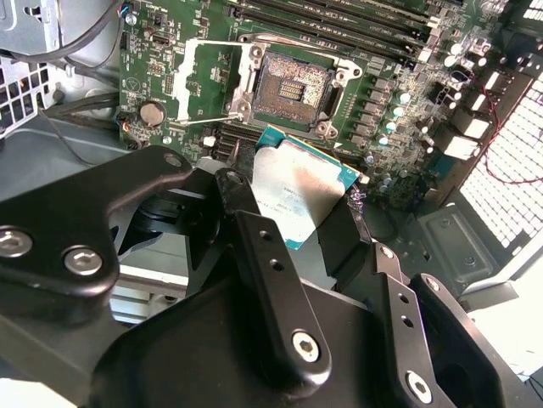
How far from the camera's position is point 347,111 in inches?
11.55

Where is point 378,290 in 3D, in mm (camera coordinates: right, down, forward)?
(31, 25, 97)

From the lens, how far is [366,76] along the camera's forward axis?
276 mm

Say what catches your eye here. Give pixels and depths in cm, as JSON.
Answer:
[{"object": "cpu cover", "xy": [242, 81], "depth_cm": 27.4}, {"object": "thin locking lever", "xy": [193, 121], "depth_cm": 30.1}]

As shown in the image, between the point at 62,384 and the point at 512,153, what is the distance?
0.295 m

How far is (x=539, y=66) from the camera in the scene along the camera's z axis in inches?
9.35

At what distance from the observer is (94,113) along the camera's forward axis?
31.8 centimetres

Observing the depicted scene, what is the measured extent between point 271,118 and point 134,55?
124mm

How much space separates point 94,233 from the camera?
69 mm

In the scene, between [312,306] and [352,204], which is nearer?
[312,306]

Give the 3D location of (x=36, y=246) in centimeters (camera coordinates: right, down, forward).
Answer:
(-4.2, 0.8, 6.0)

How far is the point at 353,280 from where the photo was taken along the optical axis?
11.5 cm

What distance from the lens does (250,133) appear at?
30.6 cm

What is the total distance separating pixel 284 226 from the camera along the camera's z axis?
15.4 cm

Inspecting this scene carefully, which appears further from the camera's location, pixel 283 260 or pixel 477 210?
pixel 477 210

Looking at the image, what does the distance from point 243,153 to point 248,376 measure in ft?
0.297

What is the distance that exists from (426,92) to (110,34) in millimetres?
268

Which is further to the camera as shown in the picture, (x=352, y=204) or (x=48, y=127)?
(x=48, y=127)
